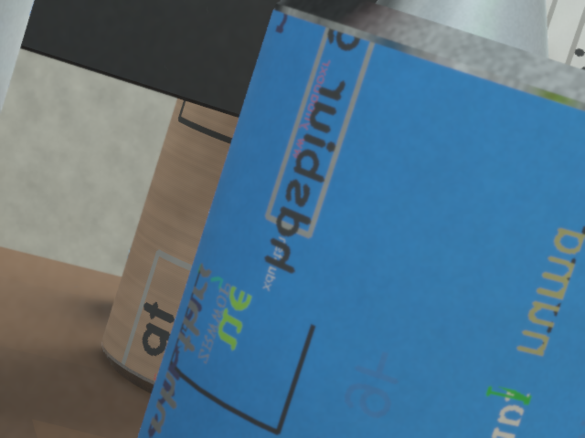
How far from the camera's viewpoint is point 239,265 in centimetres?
21.5

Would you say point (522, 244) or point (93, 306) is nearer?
point (522, 244)

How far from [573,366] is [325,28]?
56mm

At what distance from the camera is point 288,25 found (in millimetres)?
217

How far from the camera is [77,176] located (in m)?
3.800

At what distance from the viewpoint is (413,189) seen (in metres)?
0.201

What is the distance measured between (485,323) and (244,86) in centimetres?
21.3

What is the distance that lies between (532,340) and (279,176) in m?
0.040

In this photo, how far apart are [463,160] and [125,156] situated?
3612mm

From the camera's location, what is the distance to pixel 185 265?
1.467ft

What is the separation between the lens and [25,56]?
3783 millimetres

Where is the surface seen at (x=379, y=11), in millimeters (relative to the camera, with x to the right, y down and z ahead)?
(12, -27, 207)

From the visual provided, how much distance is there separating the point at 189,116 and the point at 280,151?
244 millimetres

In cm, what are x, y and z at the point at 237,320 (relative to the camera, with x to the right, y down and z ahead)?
(-0.8, 1.4, 21.3)

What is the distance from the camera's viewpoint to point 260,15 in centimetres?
40.4

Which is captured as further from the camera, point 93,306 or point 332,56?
point 93,306

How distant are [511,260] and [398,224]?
0.050 ft

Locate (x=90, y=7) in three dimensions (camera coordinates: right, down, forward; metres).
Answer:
(-0.052, -0.054, 0.402)

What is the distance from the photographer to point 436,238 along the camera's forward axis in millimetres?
201

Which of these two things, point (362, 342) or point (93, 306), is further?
point (93, 306)

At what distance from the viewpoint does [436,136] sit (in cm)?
20.0
